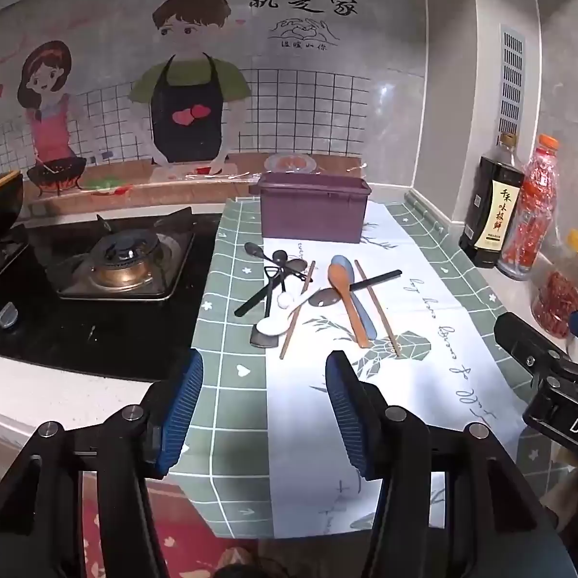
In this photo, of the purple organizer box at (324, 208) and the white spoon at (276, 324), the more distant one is the purple organizer box.
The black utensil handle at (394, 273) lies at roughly 43.8 centimetres from the camera.
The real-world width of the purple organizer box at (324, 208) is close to 18.1 centimetres.
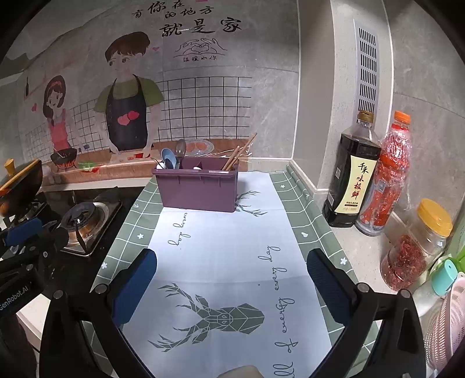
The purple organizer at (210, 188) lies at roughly 38.3 centimetres from the camera.
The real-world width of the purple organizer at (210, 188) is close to 12.8 centimetres.
